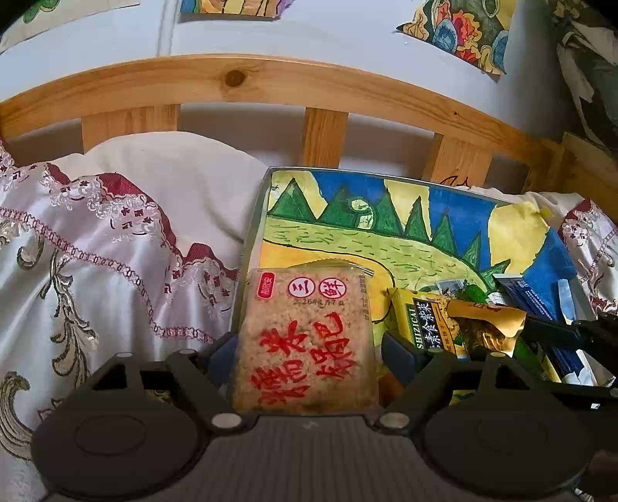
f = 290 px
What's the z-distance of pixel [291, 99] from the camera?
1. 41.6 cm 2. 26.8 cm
2. 26.8 cm

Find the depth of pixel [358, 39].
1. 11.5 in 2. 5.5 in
1. 11.5 in

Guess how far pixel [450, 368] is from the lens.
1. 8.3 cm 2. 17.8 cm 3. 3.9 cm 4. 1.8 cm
1. 8.3 cm

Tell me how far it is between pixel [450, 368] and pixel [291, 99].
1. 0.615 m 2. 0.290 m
2. 0.290 m

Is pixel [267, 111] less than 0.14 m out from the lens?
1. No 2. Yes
1. No

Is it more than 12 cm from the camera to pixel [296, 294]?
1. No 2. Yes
2. Yes

